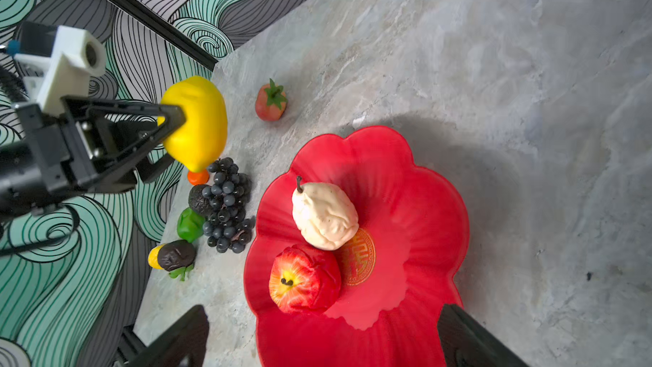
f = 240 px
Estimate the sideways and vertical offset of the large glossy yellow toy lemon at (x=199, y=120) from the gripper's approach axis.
11.4 cm to the left / 3.3 cm up

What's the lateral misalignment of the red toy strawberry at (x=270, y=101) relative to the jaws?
8.7 cm to the left

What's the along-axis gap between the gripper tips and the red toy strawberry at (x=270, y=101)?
about 37.0 cm

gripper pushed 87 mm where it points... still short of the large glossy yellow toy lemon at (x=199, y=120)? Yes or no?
yes

